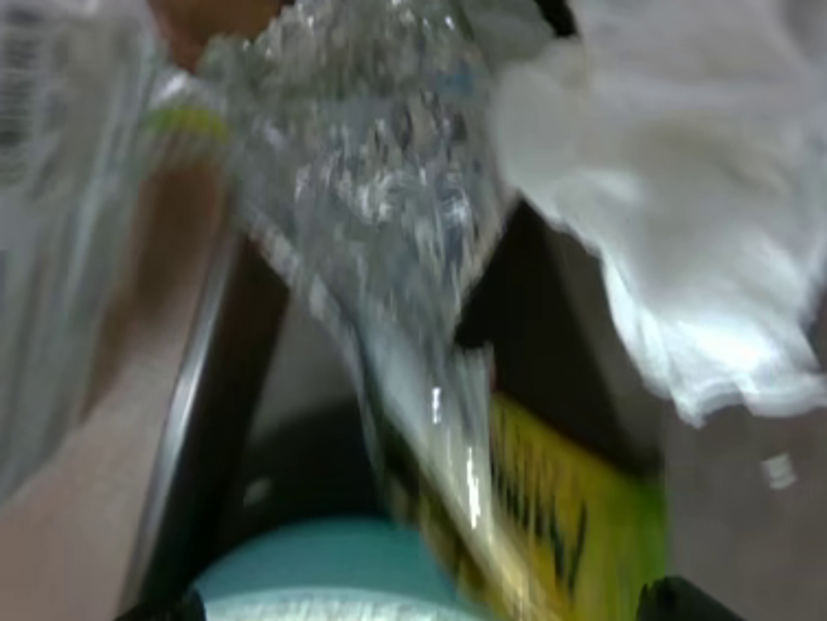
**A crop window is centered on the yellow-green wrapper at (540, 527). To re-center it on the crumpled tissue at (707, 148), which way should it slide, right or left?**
right

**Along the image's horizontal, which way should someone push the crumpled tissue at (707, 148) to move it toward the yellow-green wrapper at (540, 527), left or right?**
left

